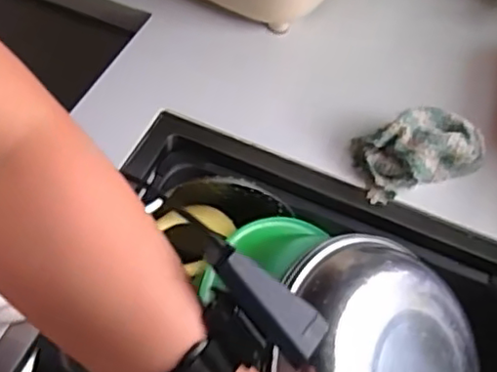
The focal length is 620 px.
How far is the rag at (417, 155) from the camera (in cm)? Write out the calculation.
Opposite edges: (358, 171), (477, 129)
True size: about 12.0 cm
Apparent size = sqrt((477 - 358)^2 + (171 - 129)^2) = 126 px
Depth = focal length * true size / apparent size = 620 * 12.0 / 126 = 59.0 cm
